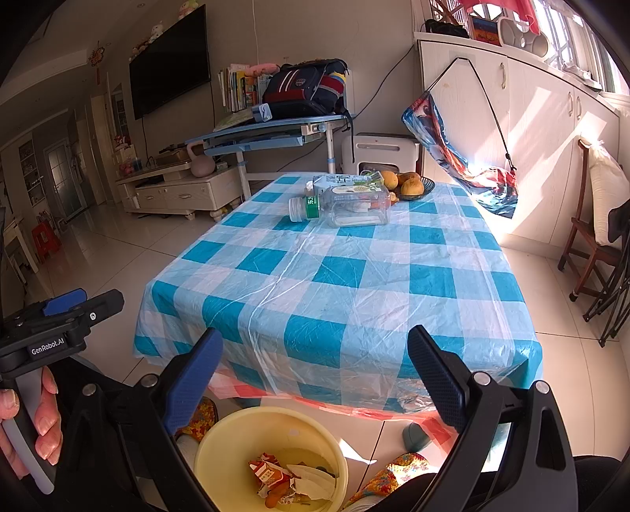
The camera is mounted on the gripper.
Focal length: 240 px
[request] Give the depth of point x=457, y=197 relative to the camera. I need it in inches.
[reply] The estimated depth of point x=457, y=197 from the camera is 17.9 in.
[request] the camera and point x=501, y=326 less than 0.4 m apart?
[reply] yes
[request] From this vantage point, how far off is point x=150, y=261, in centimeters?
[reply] Point x=150, y=261 is at a depth of 120.7 cm.
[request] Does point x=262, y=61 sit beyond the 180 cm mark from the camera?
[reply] no
